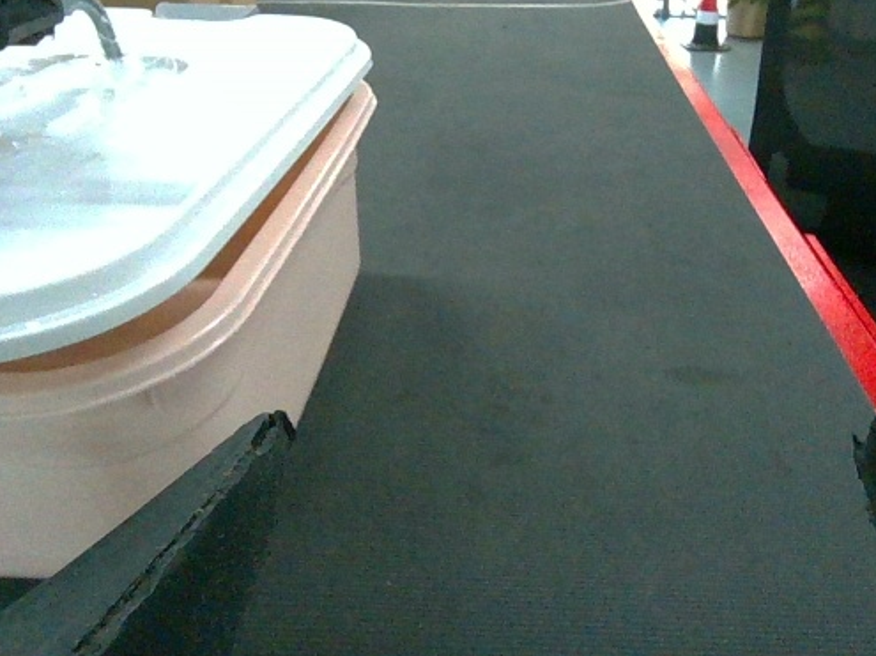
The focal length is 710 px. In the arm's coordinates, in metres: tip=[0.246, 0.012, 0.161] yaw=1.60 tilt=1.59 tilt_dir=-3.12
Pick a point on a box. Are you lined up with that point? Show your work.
Box: pixel (142, 363)
Going straight down, the gripper lands: below the picture
Offset right in the picture: about -0.121 m
Offset up in the picture: about 0.099 m
Picture right, in the arm's axes = (cos(yaw), sin(yaw)) = (cos(1.60), sin(1.60)) = (-0.029, 1.000)
Picture up, in the arm's axes = (-sin(yaw), cos(yaw)) = (-1.000, -0.029)
Move = offset right * picture right + offset up * picture up = -0.121 * (-0.029, 1.000) + 0.099 * (-1.000, -0.029) = (-0.095, -0.124) m
Target = tip + move = (0.246, 0.012) + (-0.095, -0.124) = (0.151, -0.112) m
Length of the move = sqrt((-0.095)^2 + (-0.124)^2) = 0.156 m
Lined up (within 0.02 m)? 0.156 >= 0.02, so no
